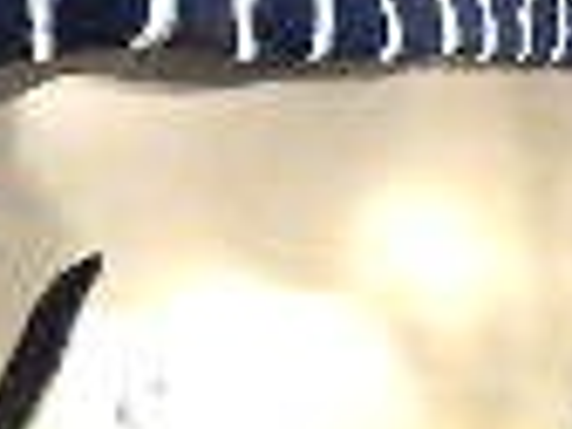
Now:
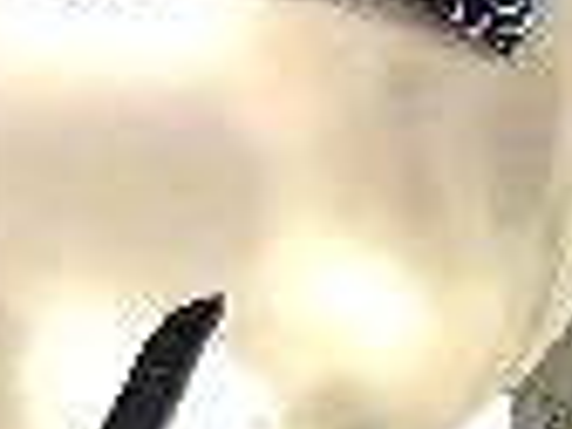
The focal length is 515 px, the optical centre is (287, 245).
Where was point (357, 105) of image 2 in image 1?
[456, 203]
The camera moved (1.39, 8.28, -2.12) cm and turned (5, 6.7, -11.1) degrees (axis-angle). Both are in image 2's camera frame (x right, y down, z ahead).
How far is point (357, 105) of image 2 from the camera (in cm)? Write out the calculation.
In image 1: (456, 203)
Lens distortion: small
With the camera's turn undone = (456, 203) rotated by (-5, -6.7, 11.1) degrees = (392, 275)
Disparity in y = 275 - 105 = 170 px
Pixels from centre = 275 - 245 = 30 px
Depth = (focal length * move down - pixels from centre * move ahead) / disparity = (515 * 8.28 - 30 * (-2.12)) / 170 = (4264.2 - (-63.6)) / 170 = 4327.8 / 170 = 25.5 cm
